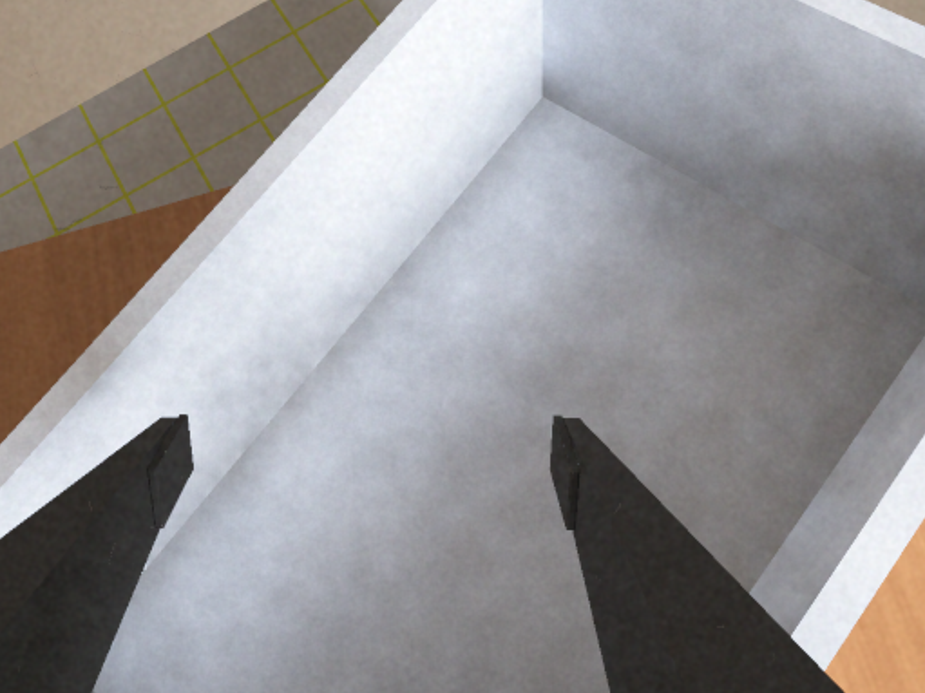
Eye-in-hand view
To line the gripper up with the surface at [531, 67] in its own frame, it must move 6 cm up.
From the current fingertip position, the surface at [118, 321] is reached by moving 5 cm left, 1 cm up and 2 cm forward.
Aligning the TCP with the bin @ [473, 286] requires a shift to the right.
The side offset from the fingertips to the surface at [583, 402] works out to 5 cm right.
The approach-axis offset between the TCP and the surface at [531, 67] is 13 cm.
